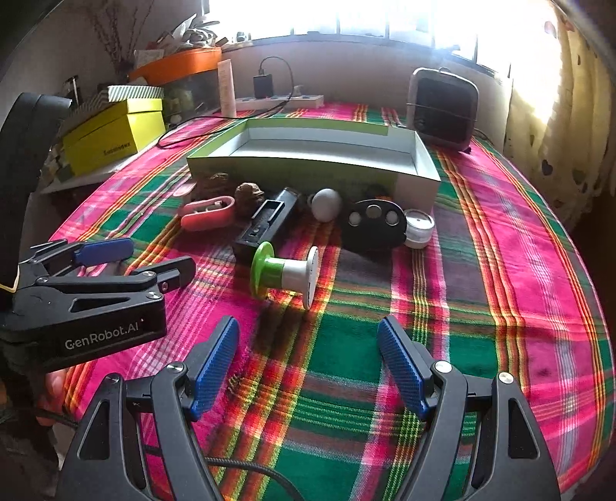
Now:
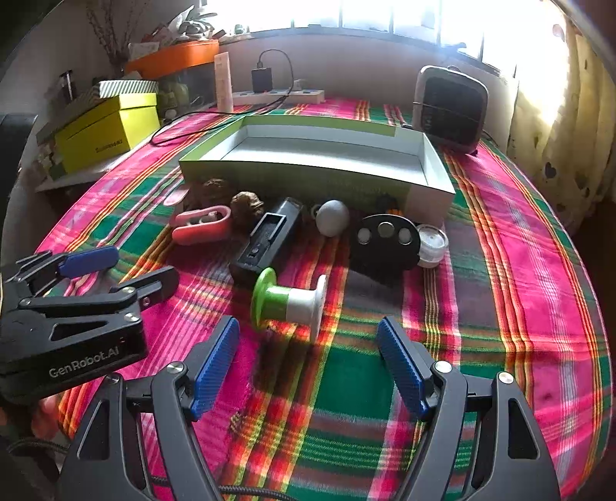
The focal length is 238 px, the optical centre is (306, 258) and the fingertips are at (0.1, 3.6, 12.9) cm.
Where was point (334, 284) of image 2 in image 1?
[327, 261]
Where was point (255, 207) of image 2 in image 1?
[257, 195]
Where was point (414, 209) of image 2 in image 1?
[403, 196]
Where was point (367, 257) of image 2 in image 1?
[357, 237]
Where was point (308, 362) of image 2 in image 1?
[302, 327]
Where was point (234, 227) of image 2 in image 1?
[238, 215]
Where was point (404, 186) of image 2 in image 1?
[392, 175]
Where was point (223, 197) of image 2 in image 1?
[228, 189]
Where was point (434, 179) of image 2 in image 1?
[424, 171]
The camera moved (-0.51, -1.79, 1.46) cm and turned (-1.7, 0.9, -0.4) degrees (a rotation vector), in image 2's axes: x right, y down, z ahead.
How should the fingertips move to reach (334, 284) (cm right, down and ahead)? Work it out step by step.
Match in image 1: (327, 261)
Lens distortion: small
With the camera's turn undone = (327, 261) rotated by (1.7, -0.9, 0.4) degrees = (323, 254)
Disparity in y = 254 - 284 = -30 px
Pixels from centre = 254 - 258 = -4 px
Depth = (focal length * move down - pixels from centre * move ahead) / disparity = (238 * (-1.79) - (-4) * 1.46) / (-30) = (-426.02 - (-5.84)) / (-30) = -420.18 / (-30) = 14.0 cm
Right of the camera = (x - centre x) * depth / focal length = (334 - 306) * 14.0 / 238 = 1.6 cm
Down from the camera = (y - centre y) * depth / focal length = (284 - 258) * 14.0 / 238 = 1.5 cm
From the fingertips = (right, down, depth) - fingertips = (1.6, 1.5, 14.0) - (0.1, 3.6, 12.9) = (1.5, -2.1, 1.1) cm
Would closing now pinch that exact spot? no
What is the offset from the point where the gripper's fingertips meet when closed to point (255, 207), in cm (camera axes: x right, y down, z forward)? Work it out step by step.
Match in image 1: (257, 195)
Lens distortion: small
With the camera's turn undone = (257, 195) rotated by (1.7, -0.9, 0.4) degrees = (253, 187)
Disparity in y = 187 - 207 = -20 px
Pixels from centre = 187 - 258 = -71 px
Depth = (focal length * move down - pixels from centre * move ahead) / disparity = (238 * (-1.79) - (-71) * 1.46) / (-20) = (-426.02 - (-103.66)) / (-20) = -322.36 / (-20) = 16.1 cm
Right of the camera ≈ -3.5 cm
Down from the camera ≈ -3.6 cm
From the fingertips = (right, down, depth) - fingertips = (-3.5, -3.6, 16.1) - (0.1, 3.6, 12.9) = (-3.6, -7.2, 3.2) cm
Would closing now pinch that exact spot? no
